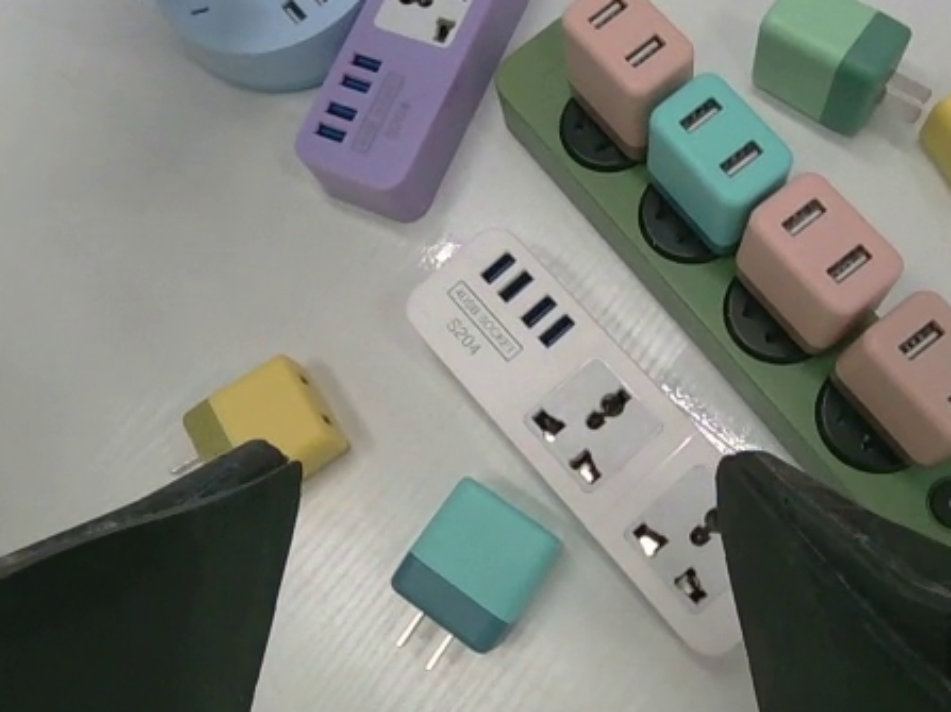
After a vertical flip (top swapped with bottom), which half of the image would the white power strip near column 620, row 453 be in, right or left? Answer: right
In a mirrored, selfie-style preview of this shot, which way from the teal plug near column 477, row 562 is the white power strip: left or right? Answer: left
